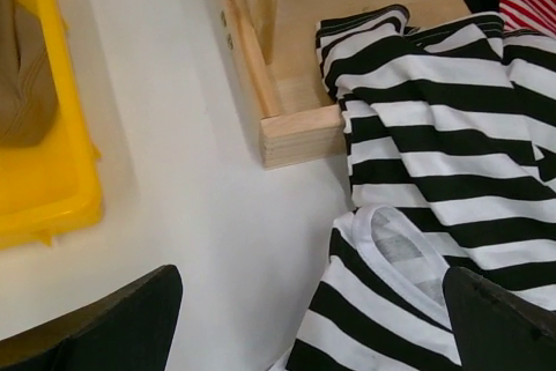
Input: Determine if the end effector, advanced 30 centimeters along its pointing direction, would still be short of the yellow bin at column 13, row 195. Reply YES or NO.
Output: NO
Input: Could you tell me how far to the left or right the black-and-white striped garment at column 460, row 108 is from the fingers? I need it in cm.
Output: right: 10
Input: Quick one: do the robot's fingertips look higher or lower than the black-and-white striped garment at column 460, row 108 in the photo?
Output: lower
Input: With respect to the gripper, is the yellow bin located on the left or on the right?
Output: left
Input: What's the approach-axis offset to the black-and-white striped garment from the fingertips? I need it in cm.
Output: 19
